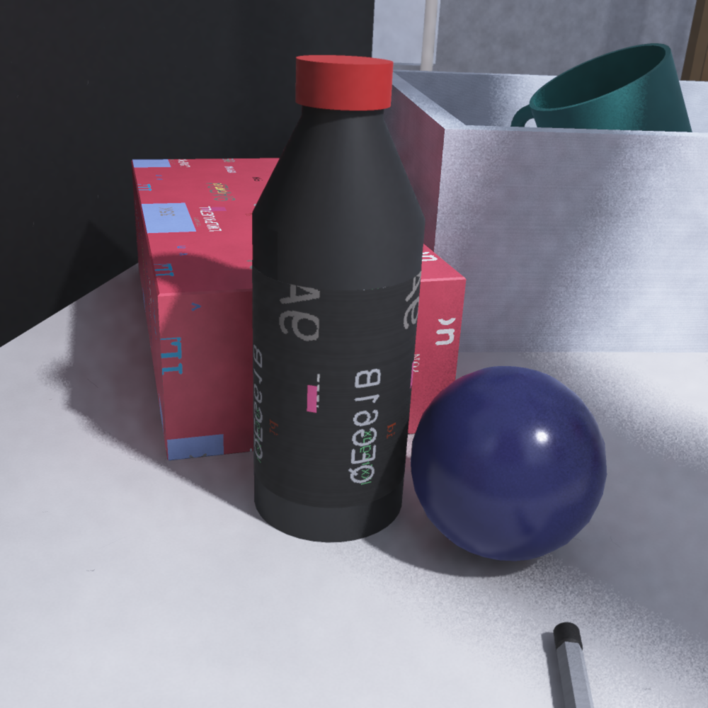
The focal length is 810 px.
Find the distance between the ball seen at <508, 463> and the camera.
24.9cm

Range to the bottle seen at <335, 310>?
25.3cm

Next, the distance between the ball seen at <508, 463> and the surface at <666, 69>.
33.6cm

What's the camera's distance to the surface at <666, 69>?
47.9cm

